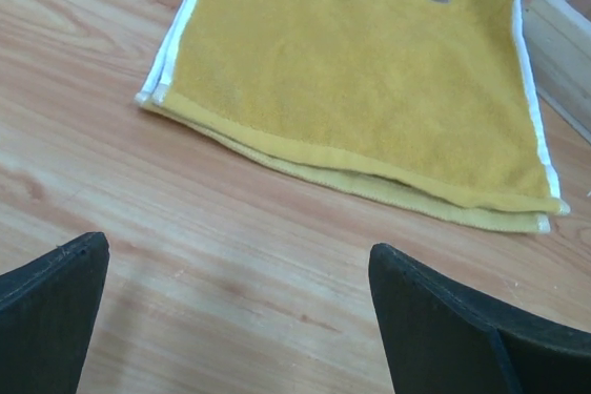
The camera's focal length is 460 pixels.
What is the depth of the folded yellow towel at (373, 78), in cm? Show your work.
Real span ≈ 26.2 cm
Edge pixels: (156, 55), (537, 96)
Span in the image = sqrt((537 - 156)^2 + (96 - 55)^2) = 383 px
Depth = focal length * real span / span in the image = 460 * 26.2 / 383 = 31.5 cm
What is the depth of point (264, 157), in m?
0.26
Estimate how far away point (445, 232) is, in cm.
26.2
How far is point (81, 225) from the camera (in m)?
0.22
